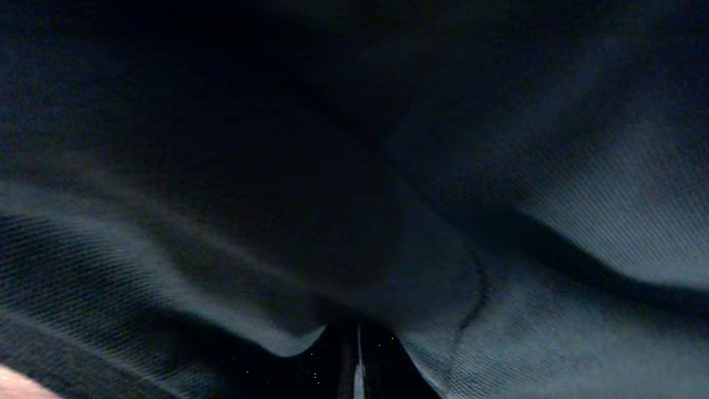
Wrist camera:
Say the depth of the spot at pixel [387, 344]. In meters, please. Somewhere near 0.074m.
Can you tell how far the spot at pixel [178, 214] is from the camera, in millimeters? 87mm.
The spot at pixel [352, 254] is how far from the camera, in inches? It's roughly 3.8in from the lens.
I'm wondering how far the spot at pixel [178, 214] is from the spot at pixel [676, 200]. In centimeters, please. The distance is about 12.2cm.
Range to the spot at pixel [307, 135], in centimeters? Maybe 8.6cm.
